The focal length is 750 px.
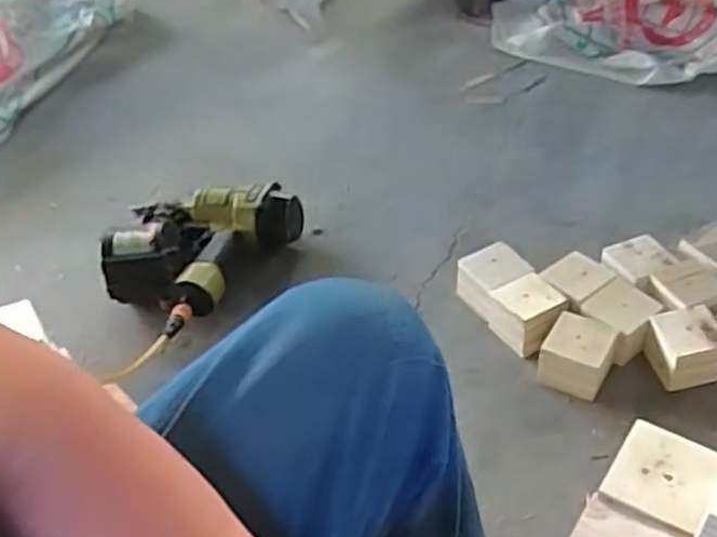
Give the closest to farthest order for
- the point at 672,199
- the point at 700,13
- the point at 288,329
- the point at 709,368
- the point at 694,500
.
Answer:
the point at 288,329
the point at 694,500
the point at 709,368
the point at 672,199
the point at 700,13

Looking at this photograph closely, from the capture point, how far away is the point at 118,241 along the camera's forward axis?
122.8 cm

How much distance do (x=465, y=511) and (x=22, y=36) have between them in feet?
5.412

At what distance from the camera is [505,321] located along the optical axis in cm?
110.0

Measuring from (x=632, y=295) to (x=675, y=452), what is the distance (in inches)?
20.71

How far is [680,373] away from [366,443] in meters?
0.708

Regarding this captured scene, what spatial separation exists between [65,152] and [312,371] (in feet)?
4.661

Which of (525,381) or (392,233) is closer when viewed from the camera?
(525,381)

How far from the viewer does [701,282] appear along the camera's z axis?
44.42 inches

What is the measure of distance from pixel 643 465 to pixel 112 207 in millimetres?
1200

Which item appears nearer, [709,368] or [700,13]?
[709,368]

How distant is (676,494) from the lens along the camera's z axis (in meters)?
0.580

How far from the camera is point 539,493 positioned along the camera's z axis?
907mm

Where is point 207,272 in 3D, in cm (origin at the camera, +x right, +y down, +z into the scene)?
(-22.6, 1.6, 122.6)

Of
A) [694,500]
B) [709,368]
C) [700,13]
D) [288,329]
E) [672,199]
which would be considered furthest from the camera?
[700,13]

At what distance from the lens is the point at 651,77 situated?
1.822 meters

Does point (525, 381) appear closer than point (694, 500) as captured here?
No

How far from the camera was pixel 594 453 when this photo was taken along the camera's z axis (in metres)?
0.947

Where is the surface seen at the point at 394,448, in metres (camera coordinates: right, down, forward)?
(0.025, 0.122, 0.491)

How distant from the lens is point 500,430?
99.9cm

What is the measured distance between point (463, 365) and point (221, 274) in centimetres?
42.2

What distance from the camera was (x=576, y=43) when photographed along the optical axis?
187.3 centimetres

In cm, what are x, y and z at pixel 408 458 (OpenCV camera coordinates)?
(3.5, 13.2, 50.0)
